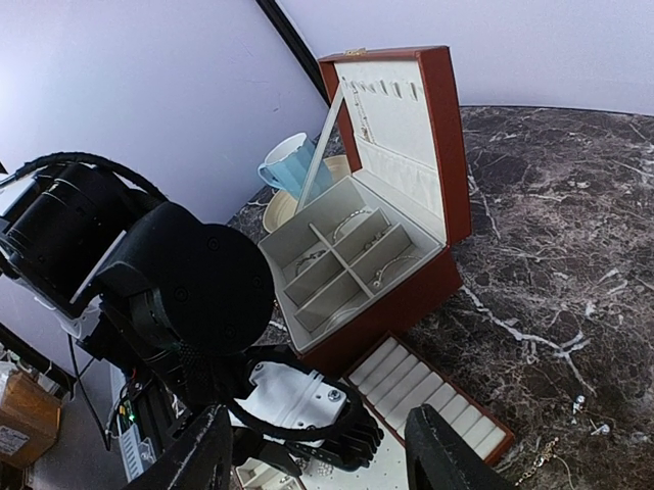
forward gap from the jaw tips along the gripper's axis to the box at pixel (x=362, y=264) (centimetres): 28
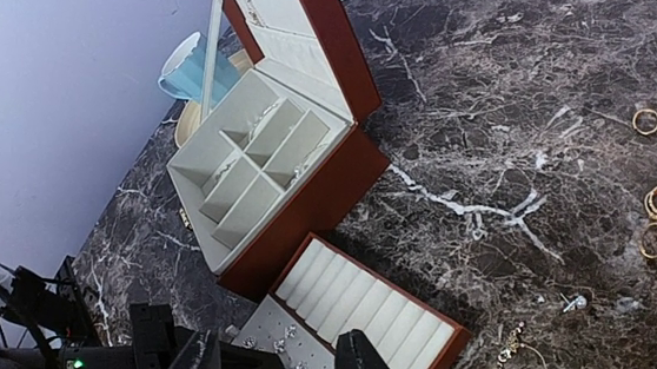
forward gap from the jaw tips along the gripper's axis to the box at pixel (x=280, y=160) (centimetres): 29
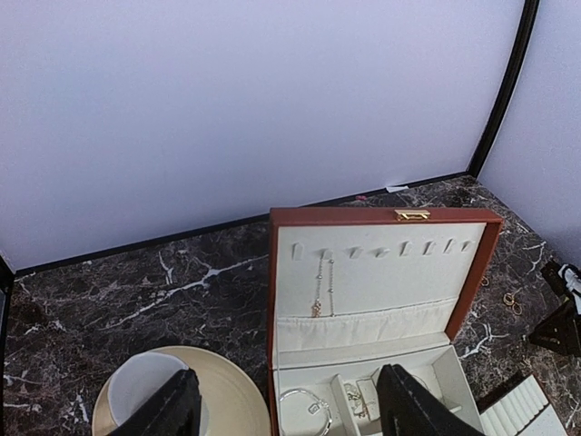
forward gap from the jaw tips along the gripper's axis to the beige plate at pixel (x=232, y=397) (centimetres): 14
